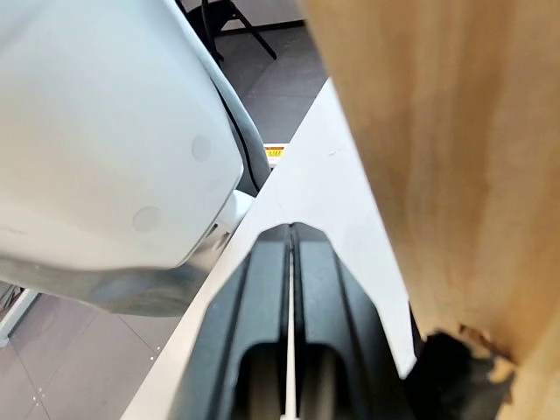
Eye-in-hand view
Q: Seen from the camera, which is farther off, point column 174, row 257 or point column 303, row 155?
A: Point column 303, row 155.
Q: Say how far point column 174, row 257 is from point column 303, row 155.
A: 7.0 inches.
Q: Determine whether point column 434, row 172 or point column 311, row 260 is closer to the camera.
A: Point column 434, row 172.
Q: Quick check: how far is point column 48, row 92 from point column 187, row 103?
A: 3.3 inches.
